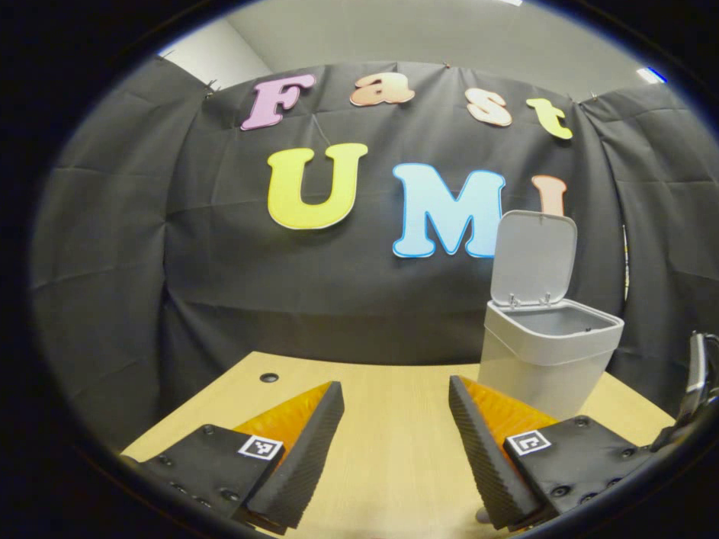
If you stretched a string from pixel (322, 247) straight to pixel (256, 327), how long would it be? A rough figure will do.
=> 37 cm.
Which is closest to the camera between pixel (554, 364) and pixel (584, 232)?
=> Pixel (554, 364).
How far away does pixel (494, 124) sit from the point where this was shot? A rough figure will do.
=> 59 cm.
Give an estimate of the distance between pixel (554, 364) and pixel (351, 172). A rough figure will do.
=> 71 cm.
